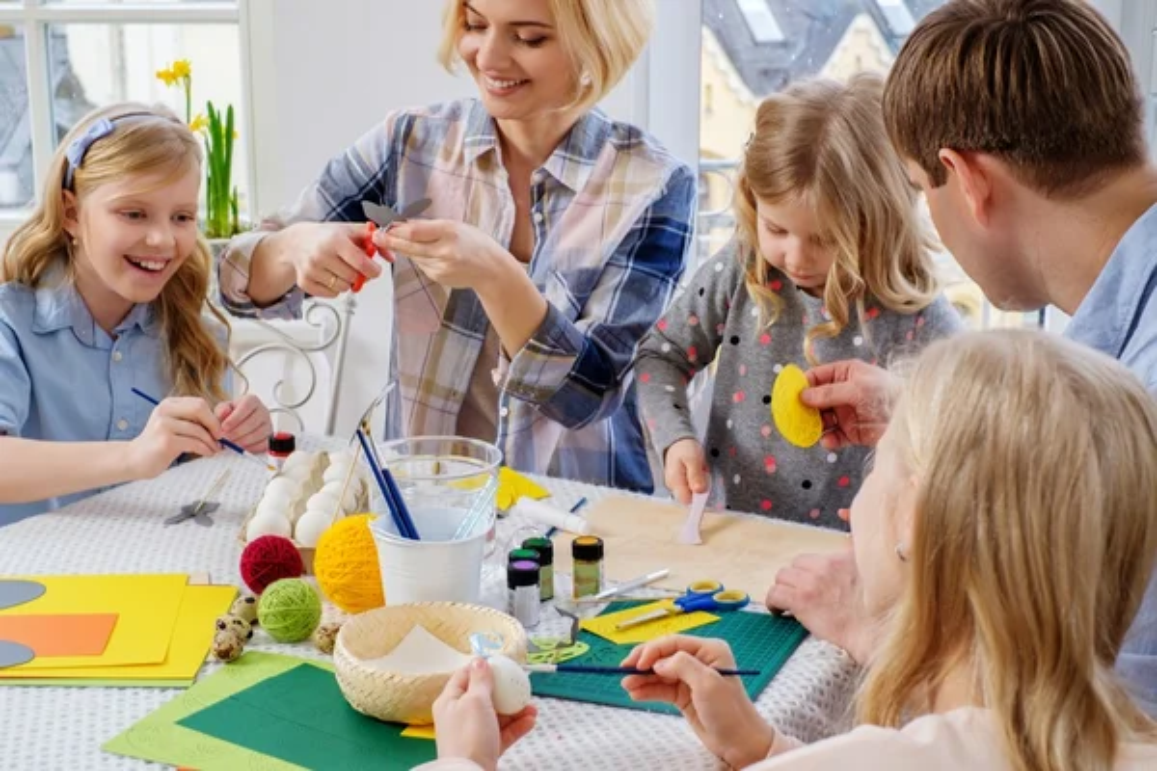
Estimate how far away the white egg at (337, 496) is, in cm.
148.3
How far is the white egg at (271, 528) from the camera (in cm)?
144.8
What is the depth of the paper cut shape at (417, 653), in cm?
118.8
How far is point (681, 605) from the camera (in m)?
1.368
